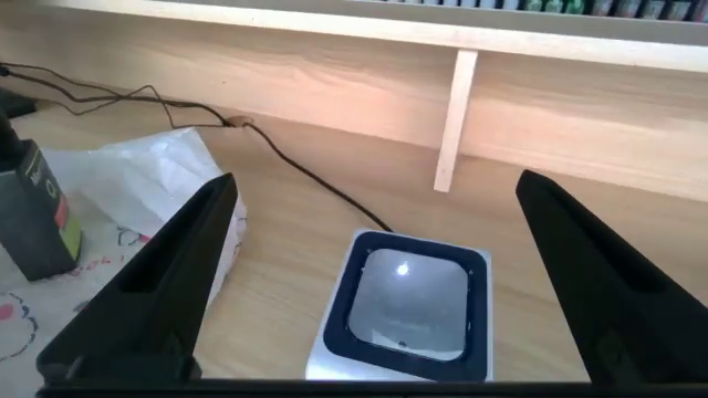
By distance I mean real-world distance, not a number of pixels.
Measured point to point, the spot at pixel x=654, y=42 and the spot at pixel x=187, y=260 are thirty-one centimetres apart.
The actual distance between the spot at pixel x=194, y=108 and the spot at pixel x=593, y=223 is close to sixty-one centimetres.
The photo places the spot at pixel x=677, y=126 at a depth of thirty-nine centimetres.
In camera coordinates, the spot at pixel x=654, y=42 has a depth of twenty-four centimetres.
